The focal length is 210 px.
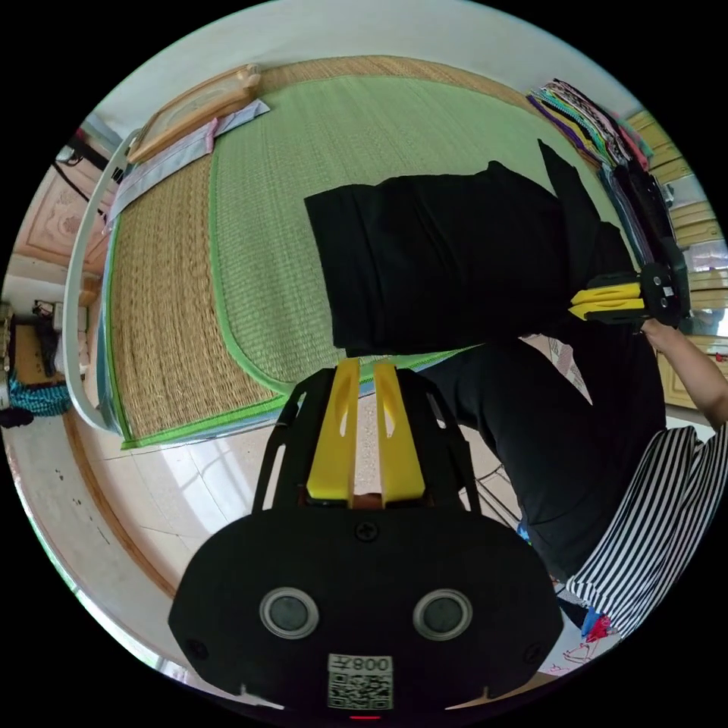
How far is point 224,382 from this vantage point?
25.0 cm

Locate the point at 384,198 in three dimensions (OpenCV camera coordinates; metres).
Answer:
(0.022, -0.228, 0.229)

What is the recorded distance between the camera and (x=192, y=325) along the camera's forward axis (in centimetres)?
24.1

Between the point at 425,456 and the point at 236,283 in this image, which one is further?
the point at 236,283

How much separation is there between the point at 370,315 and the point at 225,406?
0.747 ft

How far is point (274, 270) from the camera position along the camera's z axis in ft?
0.81

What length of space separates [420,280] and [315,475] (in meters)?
0.24

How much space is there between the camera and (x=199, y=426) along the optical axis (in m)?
0.25

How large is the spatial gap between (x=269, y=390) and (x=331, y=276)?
161 mm

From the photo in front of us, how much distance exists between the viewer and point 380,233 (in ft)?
0.75

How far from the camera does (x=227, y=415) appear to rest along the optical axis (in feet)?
0.83

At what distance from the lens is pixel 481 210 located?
22.9cm

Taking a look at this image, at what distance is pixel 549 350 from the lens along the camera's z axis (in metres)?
0.92

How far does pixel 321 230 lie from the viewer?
9.33 inches

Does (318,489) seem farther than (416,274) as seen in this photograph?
No

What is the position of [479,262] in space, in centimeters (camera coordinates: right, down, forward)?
(14.6, -14.2, 23.6)

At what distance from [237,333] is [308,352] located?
0.10m

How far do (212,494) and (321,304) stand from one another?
4.083 feet

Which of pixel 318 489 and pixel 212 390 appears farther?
pixel 212 390

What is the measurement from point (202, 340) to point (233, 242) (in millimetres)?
146

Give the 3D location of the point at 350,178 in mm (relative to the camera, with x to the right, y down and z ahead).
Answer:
(-26, -293, 247)
